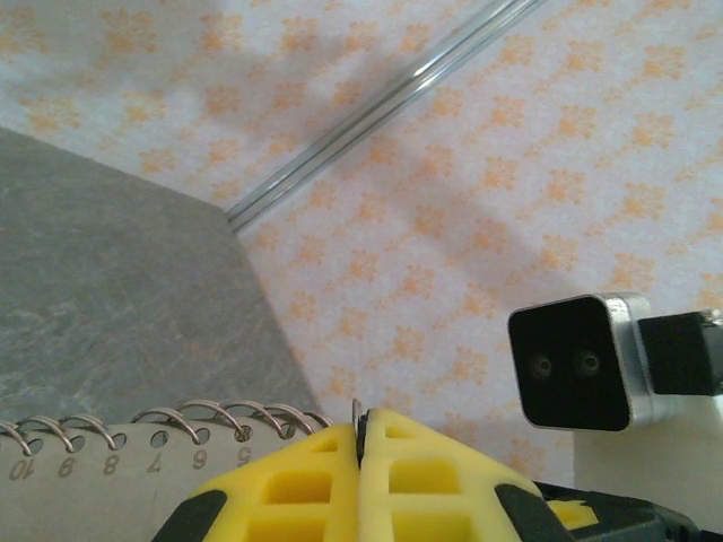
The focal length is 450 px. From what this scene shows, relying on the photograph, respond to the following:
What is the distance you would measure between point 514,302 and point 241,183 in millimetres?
467

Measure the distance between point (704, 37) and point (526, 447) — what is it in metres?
0.579

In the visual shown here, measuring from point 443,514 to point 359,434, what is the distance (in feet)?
0.087

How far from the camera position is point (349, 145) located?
728 millimetres

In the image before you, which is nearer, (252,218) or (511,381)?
(511,381)

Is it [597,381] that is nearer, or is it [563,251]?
[597,381]

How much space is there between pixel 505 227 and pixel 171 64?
1.550 ft

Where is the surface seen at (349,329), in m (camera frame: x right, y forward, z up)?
(-0.010, 0.705, -0.090)

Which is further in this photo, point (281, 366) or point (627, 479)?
point (281, 366)

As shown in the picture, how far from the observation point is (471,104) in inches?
26.45

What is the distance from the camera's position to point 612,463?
14.6 centimetres

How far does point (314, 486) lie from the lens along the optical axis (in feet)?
0.232

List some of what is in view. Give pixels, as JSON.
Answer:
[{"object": "keyring", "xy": [358, 412]}]

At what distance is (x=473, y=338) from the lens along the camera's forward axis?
63.3cm

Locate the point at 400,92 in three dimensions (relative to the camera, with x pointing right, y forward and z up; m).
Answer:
(0.069, 0.692, 0.281)

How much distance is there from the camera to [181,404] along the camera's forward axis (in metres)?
0.439

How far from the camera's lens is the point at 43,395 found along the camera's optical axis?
33.0 cm

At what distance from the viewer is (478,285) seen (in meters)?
0.639
